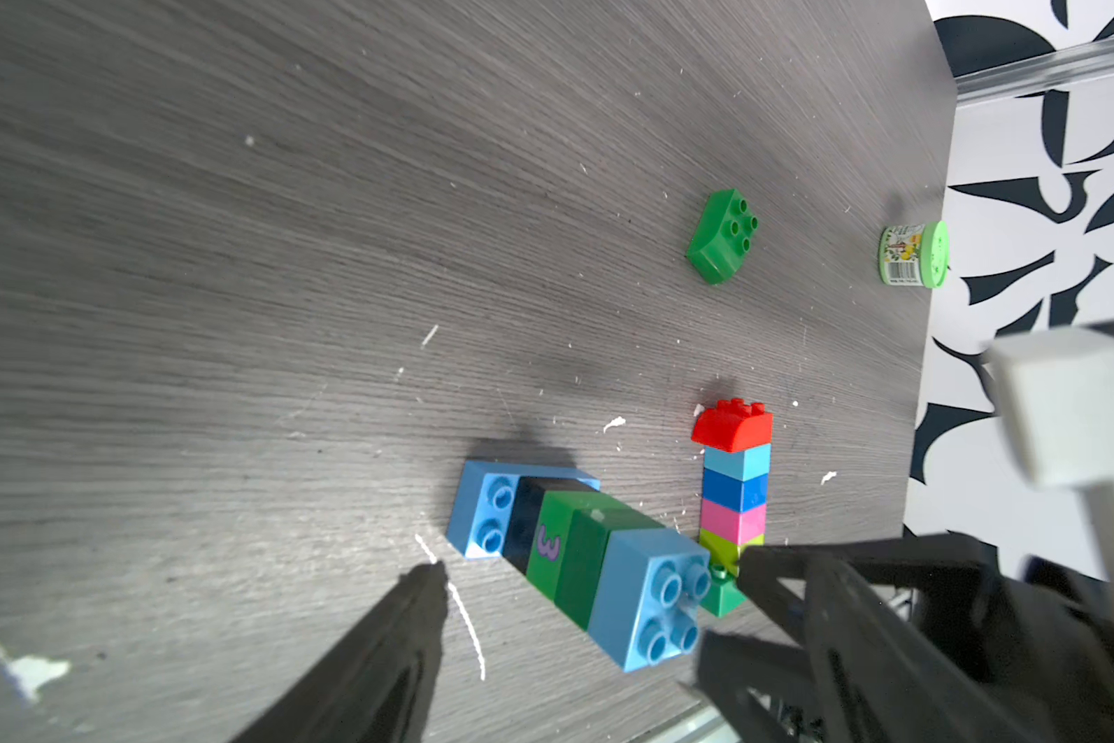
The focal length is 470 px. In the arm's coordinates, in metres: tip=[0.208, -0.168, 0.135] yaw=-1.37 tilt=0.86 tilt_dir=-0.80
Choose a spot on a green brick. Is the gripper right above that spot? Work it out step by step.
Green brick: at (596, 523)
Spot straight below the gripper: (400, 454)
Gap right in the image ≈ 0.039 m
Gap up in the image ≈ -0.015 m
Image right, in the arm's axes = (cos(yaw), sin(yaw)) = (cos(-1.37), sin(-1.37)) = (0.199, -0.980)
Image up, in the arm's axes = (-sin(yaw), cos(yaw)) = (0.980, 0.199)
Move = gap right * image right + gap up * image up = 0.039 * (0.199, -0.980) + (-0.015) * (0.980, 0.199) = (-0.007, -0.041) m
New position = tip + move = (0.208, -0.168) + (-0.007, -0.041) = (0.201, -0.209) m
Length of the move = sqrt((-0.007)^2 + (-0.041)^2) = 0.042 m
Lined up (within 0.02 m)? 0.042 >= 0.02, so no
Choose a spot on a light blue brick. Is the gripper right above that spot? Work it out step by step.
Light blue brick: at (745, 465)
Spot straight below the gripper: (400, 454)
Gap right in the image ≈ 0.196 m
Gap up in the image ≈ -0.042 m
Image right, in the arm's axes = (cos(yaw), sin(yaw)) = (cos(-1.37), sin(-1.37)) = (0.199, -0.980)
Image up, in the arm's axes = (-sin(yaw), cos(yaw)) = (0.980, 0.199)
Move = gap right * image right + gap up * image up = 0.196 * (0.199, -0.980) + (-0.042) * (0.980, 0.199) = (-0.002, -0.200) m
New position = tip + move = (0.208, -0.168) + (-0.002, -0.200) = (0.206, -0.368) m
Length of the move = sqrt((-0.002)^2 + (-0.200)^2) = 0.200 m
Lined up (within 0.02 m)? 0.200 >= 0.02, so no
